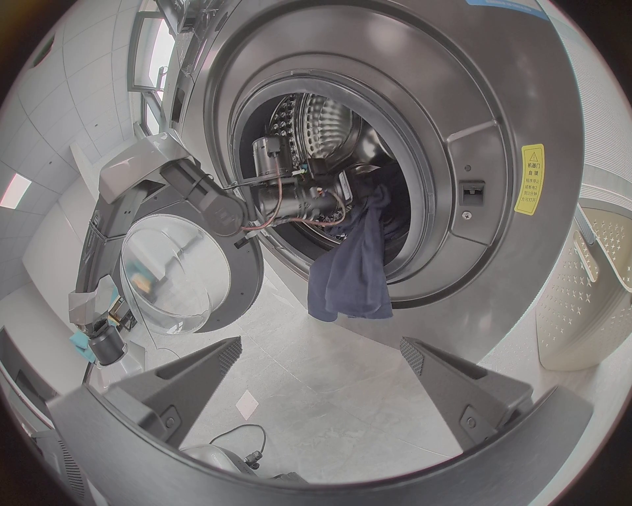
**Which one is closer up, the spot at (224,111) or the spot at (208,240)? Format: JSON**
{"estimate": "spot at (224,111)"}

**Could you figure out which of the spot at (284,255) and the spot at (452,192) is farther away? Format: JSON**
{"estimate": "spot at (284,255)"}

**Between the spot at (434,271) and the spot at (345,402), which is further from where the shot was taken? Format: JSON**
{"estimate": "spot at (345,402)"}

